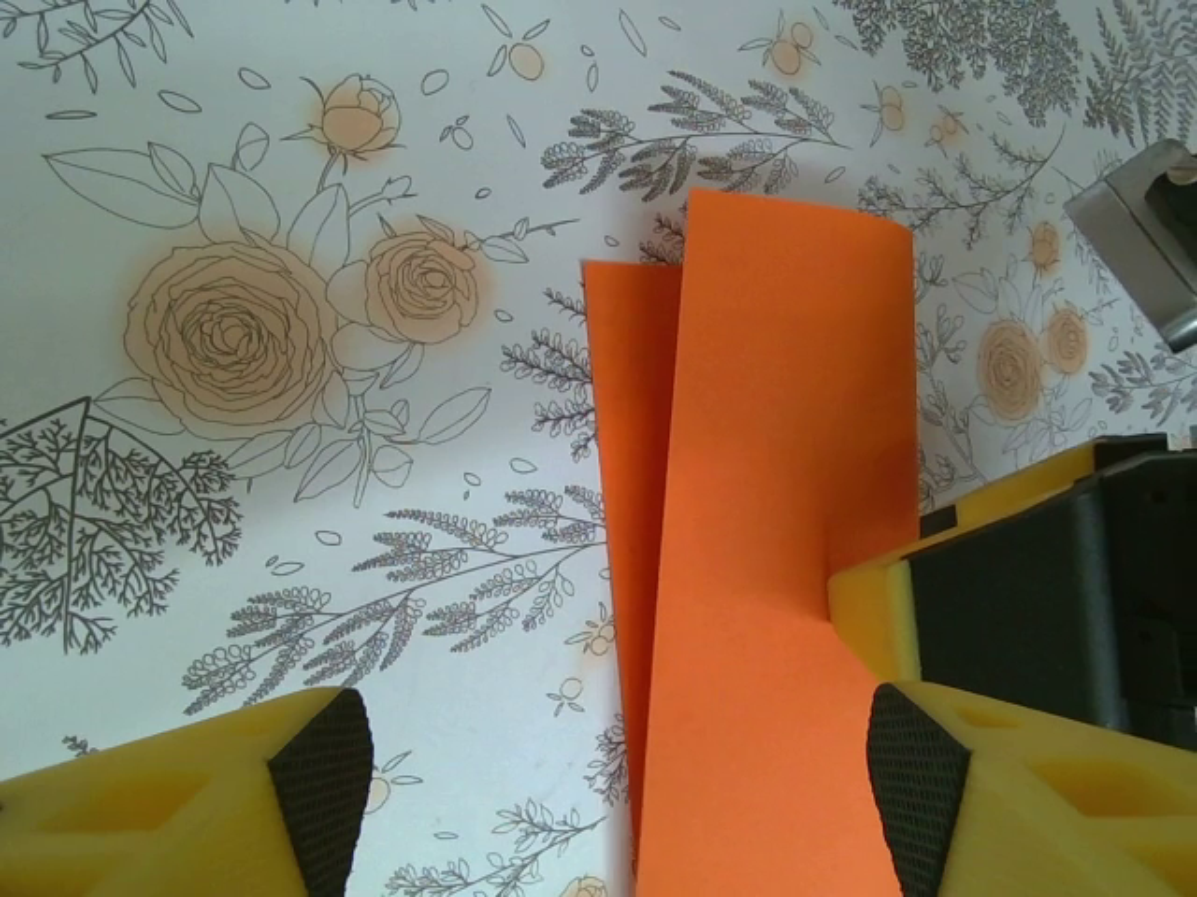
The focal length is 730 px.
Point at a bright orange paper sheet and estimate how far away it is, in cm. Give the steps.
Position in the image: (633, 299)
Opposite edges: (632, 266), (632, 825)
Apparent size = 825 - 266 = 559 px
Actual size ≈ 14.9 cm
Depth = focal length * actual size / apparent size = 730 * 14.9 / 559 = 19.5 cm
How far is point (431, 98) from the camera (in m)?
0.171
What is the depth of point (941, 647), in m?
0.146
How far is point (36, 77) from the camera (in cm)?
13.6
